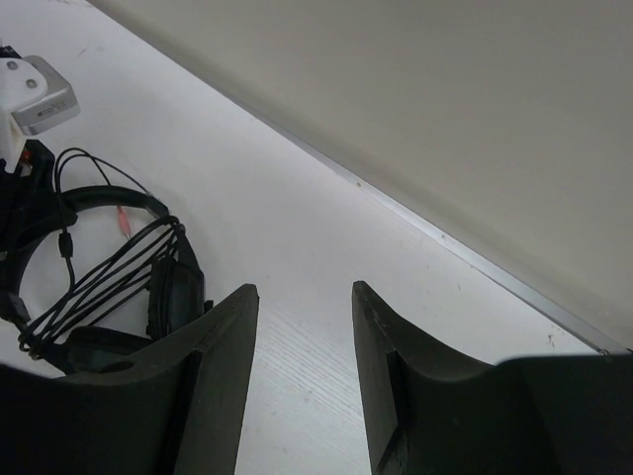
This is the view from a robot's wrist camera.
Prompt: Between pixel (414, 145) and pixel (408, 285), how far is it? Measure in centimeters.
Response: Approx. 16.3 cm.

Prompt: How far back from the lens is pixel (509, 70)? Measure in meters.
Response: Approx. 0.321 m.

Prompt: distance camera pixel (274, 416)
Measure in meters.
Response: Approx. 0.388 m.

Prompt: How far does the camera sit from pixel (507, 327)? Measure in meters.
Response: Approx. 0.476 m.

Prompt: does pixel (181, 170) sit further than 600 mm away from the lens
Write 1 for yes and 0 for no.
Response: 0

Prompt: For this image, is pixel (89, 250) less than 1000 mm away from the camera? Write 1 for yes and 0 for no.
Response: 1

